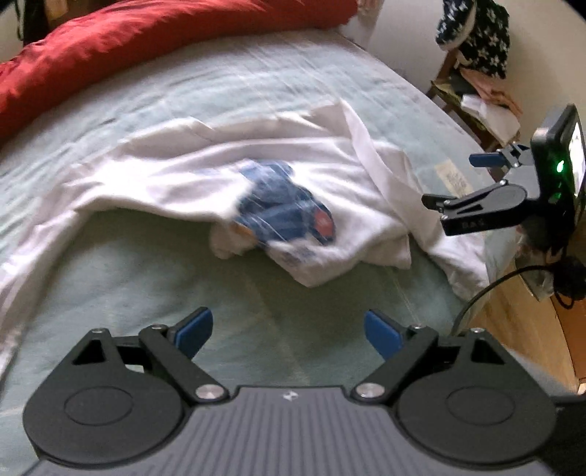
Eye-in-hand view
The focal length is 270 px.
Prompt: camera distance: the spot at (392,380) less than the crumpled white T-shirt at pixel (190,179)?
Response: Yes

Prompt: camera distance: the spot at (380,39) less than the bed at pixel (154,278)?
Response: No

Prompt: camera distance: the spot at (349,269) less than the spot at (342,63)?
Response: Yes

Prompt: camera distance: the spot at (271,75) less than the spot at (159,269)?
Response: No

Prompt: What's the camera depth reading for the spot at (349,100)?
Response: It's 47.6 cm away.

